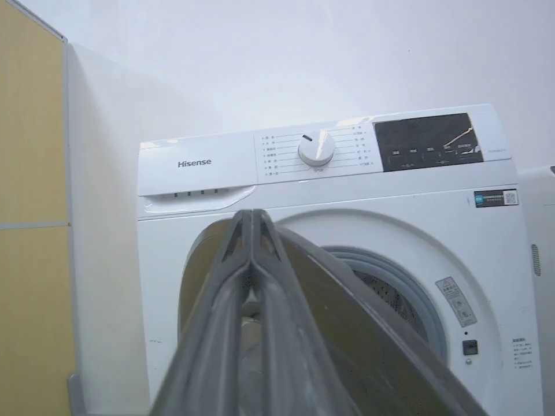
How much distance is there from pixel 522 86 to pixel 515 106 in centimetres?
7.4

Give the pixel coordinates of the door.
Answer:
(352, 311)

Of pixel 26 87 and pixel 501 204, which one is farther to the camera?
pixel 26 87

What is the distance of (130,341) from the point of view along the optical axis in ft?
3.188

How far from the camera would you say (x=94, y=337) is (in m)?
0.969

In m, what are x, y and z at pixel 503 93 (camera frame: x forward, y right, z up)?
(0.949, 0.751, 0.379)

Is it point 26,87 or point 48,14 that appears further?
point 48,14

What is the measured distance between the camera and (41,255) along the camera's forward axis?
0.835 m

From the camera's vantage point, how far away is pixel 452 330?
449 millimetres

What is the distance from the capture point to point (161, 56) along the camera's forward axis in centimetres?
97.6

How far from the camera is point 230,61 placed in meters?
0.971

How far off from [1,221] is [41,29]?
0.655m

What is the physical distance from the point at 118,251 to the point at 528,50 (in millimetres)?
1570

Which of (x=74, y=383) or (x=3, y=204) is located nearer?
(x=3, y=204)

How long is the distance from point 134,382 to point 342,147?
1.075 meters

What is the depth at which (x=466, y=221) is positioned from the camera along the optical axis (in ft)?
1.425

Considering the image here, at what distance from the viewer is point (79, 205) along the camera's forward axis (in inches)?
38.13

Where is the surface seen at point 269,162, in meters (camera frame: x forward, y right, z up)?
(0.451, -0.015, 0.072)
